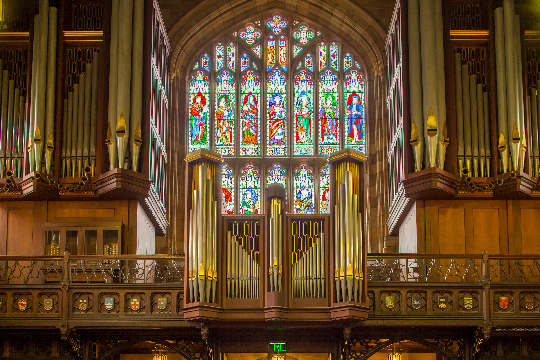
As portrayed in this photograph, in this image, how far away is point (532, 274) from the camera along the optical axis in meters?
17.5

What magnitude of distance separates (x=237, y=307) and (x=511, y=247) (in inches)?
264

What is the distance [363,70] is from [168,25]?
19.5ft

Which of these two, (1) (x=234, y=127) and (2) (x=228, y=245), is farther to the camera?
(1) (x=234, y=127)

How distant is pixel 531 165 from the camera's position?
65.1ft

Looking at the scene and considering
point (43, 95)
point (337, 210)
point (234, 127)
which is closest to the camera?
point (337, 210)

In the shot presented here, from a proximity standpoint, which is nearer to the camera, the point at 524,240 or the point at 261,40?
the point at 524,240

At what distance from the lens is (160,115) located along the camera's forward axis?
23191 millimetres

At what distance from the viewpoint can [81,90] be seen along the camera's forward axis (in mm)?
20529

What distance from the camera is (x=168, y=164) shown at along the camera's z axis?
24783 millimetres

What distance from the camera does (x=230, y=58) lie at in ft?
87.2

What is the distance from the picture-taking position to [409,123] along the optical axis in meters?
20.2

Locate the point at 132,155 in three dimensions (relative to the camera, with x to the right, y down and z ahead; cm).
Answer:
(-309, -54, 1968)

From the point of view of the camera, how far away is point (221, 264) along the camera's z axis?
1693 centimetres

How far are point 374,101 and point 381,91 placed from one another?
429mm

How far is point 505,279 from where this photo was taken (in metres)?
17.8

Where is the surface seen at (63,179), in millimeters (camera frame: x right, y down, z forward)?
(-4647, -7, 19762)

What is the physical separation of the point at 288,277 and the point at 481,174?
5531mm

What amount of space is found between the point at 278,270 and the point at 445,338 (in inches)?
156

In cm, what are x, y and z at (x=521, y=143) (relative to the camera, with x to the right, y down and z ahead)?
(563, -82, 1961)

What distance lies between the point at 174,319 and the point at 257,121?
394 inches

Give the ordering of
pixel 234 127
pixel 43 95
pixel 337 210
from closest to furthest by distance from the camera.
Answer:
pixel 337 210
pixel 43 95
pixel 234 127

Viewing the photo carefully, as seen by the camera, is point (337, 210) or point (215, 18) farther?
point (215, 18)
